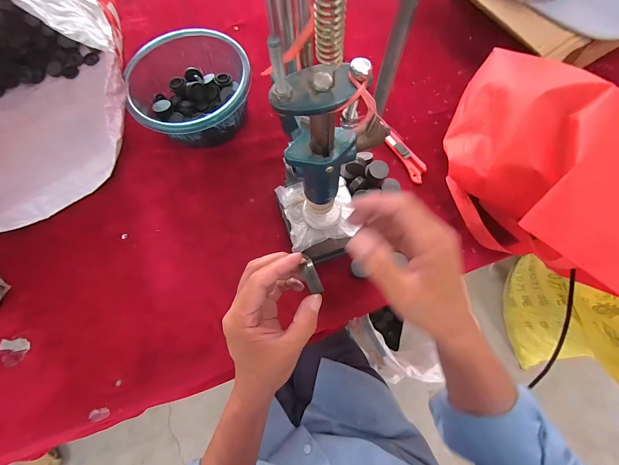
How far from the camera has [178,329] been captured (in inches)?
16.25

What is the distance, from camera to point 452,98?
51.4 cm

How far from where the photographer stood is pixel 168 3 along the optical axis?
65.8 centimetres

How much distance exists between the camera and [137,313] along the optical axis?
410 mm

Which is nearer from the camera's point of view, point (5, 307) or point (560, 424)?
point (5, 307)

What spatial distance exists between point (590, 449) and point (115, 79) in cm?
167.7

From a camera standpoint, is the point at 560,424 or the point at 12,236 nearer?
the point at 12,236

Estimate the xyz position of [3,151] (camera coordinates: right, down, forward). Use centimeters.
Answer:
(-56.2, -14.9, 48.5)

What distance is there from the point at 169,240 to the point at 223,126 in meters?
0.217

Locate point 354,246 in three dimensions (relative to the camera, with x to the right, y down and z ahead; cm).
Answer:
(3.6, 1.2, 21.5)

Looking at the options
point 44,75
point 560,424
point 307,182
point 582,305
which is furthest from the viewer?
point 560,424

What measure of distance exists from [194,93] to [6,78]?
0.424 metres

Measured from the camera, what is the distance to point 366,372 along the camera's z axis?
1.560 ft

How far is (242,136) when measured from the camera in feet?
1.632

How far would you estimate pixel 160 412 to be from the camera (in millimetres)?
1000

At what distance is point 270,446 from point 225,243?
1.071 feet

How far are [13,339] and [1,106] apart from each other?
0.491 meters

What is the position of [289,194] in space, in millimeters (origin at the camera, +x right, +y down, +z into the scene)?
(-32, -61, 422)

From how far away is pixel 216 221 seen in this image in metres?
0.467

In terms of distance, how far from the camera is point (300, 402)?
470 mm

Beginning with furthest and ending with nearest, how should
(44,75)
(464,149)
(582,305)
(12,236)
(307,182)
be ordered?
(582,305), (44,75), (12,236), (464,149), (307,182)

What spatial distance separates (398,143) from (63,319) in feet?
2.054

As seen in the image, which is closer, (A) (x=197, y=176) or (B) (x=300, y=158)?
(B) (x=300, y=158)
